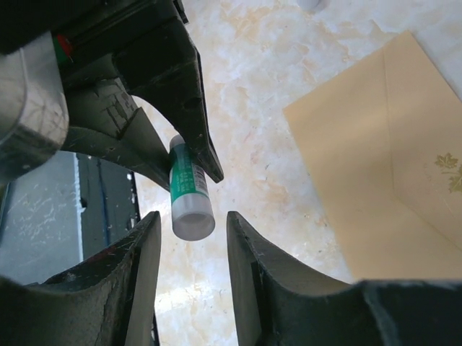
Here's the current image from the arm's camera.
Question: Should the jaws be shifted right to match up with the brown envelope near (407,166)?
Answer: Yes

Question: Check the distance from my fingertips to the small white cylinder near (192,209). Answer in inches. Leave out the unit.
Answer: 0.5

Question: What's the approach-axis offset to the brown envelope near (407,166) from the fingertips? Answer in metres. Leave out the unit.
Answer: 0.063

